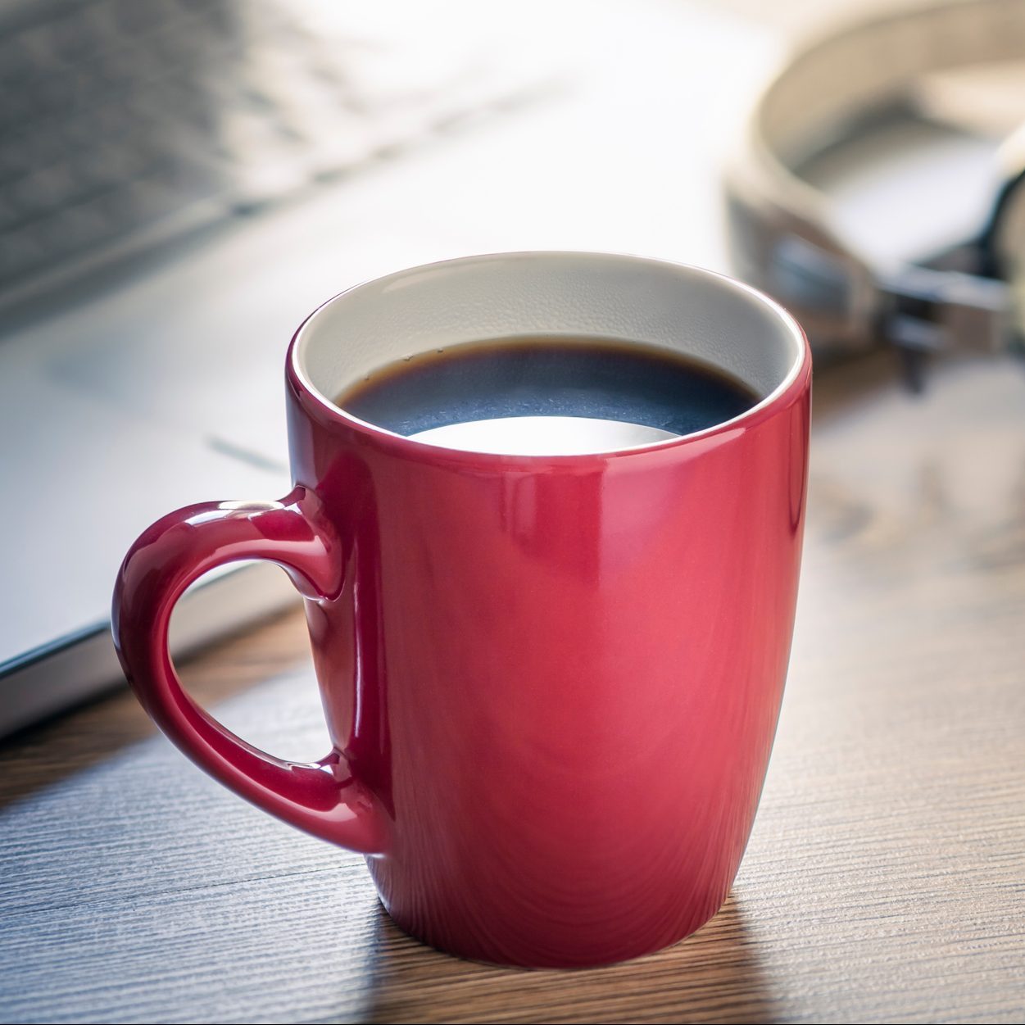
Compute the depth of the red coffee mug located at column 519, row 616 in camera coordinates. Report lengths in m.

It's 0.310 m away.

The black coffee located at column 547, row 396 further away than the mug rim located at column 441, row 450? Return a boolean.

true

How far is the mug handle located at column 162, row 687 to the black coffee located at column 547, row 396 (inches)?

That's roughly 3.3 in.

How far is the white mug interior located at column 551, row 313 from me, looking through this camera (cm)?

I'd estimate 36.0 cm.

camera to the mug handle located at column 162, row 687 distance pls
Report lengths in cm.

The depth is 31.6 cm.

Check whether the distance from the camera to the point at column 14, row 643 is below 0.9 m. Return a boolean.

true

